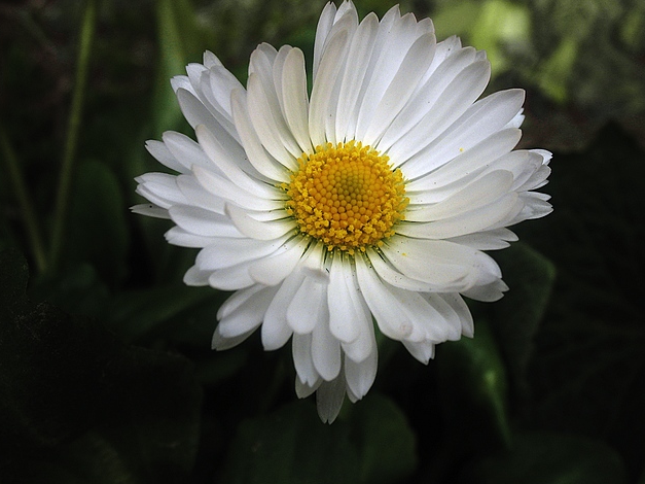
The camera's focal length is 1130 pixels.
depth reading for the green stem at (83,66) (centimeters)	11.2
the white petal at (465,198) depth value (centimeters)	9.0
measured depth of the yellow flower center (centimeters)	9.4
